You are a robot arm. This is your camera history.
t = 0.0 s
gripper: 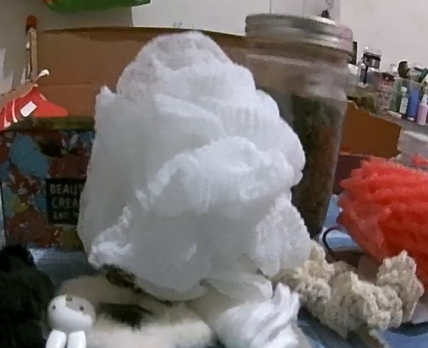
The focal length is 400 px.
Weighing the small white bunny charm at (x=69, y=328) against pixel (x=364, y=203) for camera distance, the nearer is the small white bunny charm at (x=69, y=328).
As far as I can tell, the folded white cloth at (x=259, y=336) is 12.2 centimetres from the camera.
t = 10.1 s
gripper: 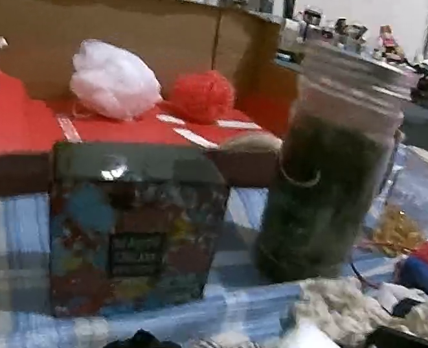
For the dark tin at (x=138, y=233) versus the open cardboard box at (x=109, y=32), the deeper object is the open cardboard box.
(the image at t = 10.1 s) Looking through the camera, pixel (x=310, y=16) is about 126.3 centimetres away.
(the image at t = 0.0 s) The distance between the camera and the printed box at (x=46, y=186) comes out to 16.7 centimetres.
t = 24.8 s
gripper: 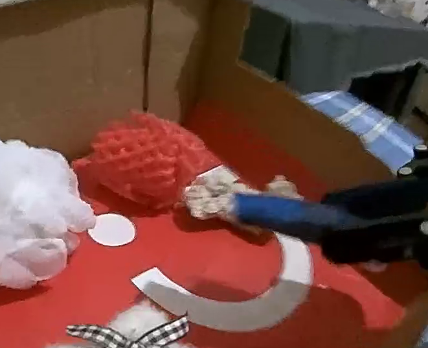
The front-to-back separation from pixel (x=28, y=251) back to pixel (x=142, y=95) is 13.3 centimetres.
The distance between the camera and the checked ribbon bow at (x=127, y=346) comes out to 10.5 centimetres.
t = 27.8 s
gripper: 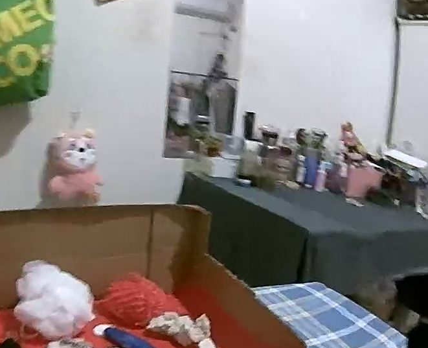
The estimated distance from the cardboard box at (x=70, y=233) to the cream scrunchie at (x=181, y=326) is 18.6 centimetres.
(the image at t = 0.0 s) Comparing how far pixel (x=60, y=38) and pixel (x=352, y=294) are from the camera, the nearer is pixel (x=352, y=294).
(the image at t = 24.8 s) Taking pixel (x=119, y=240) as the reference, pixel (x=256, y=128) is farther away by 8.8 centimetres.
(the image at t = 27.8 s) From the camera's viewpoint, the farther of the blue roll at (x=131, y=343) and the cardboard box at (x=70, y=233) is the cardboard box.
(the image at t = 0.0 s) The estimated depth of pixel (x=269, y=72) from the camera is 18.6 centimetres.
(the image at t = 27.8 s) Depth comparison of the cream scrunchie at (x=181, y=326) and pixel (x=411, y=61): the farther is pixel (x=411, y=61).
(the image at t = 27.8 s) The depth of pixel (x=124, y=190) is 140.1 centimetres.
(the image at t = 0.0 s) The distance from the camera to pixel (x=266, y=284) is 13.8 centimetres.
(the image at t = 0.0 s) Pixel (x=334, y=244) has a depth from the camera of 23.6 centimetres.
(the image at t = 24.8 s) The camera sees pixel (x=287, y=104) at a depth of 30.9 centimetres.
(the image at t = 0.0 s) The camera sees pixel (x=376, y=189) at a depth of 18.2 centimetres.
